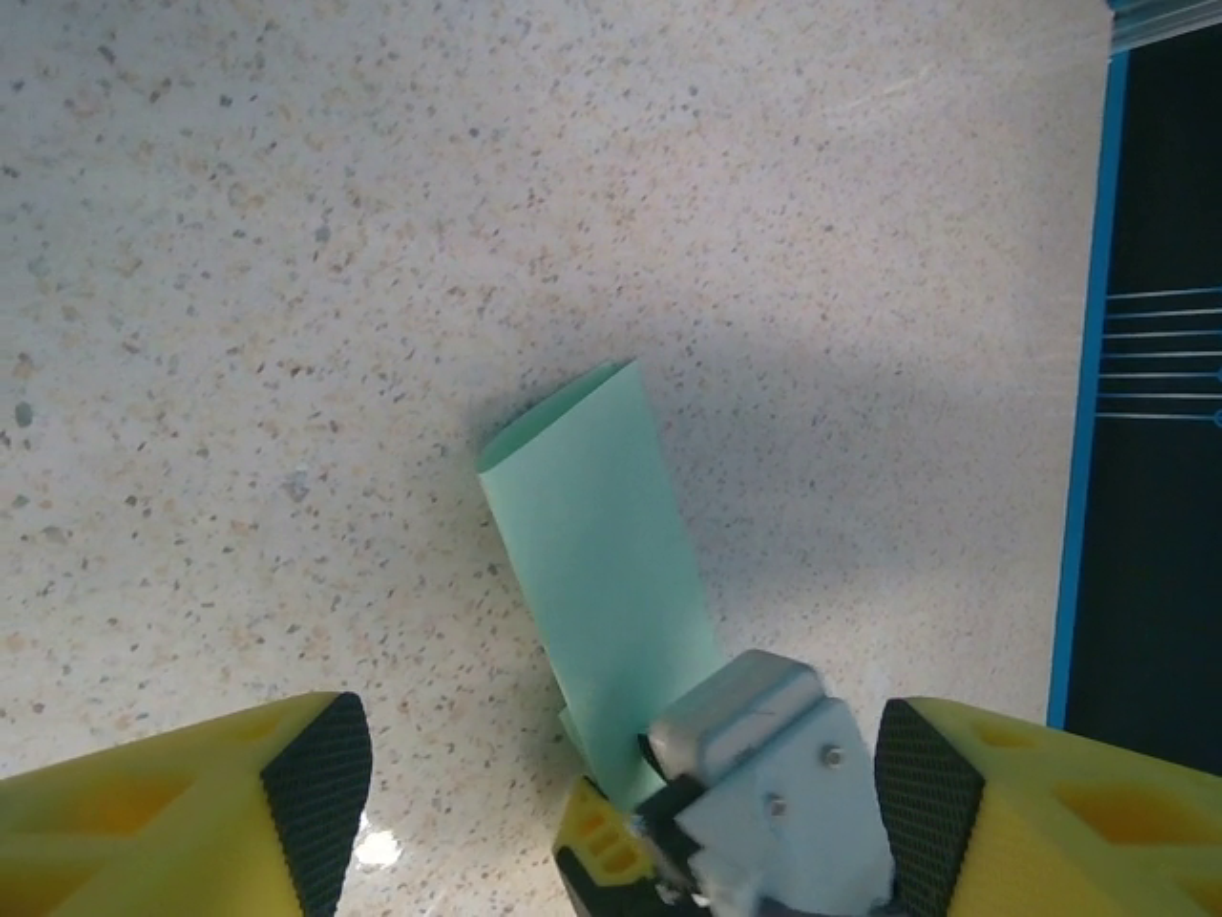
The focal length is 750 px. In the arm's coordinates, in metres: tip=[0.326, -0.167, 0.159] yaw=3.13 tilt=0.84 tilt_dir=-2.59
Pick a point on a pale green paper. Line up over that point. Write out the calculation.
Pale green paper: pixel (575, 482)
Spot straight below the gripper: (250, 557)
Offset right in the picture ≈ 0.098 m
Offset up in the picture ≈ 0.017 m
Picture right, in the arm's axes = (cos(yaw), sin(yaw)) = (cos(3.13), sin(3.13)) = (-1.000, 0.012)
Picture up, in the arm's axes = (-sin(yaw), cos(yaw)) = (-0.012, -1.000)
Move = offset right * picture right + offset up * picture up = 0.098 * (-1.000, 0.012) + 0.017 * (-0.012, -1.000) = (-0.098, -0.016) m
Target = tip + move = (0.326, -0.167) + (-0.098, -0.016) = (0.228, -0.183) m
Distance to move = sqrt((-0.098)^2 + (-0.016)^2) = 0.099 m
Lined up before the move (within 0.02 m)? 0.099 >= 0.02, so no
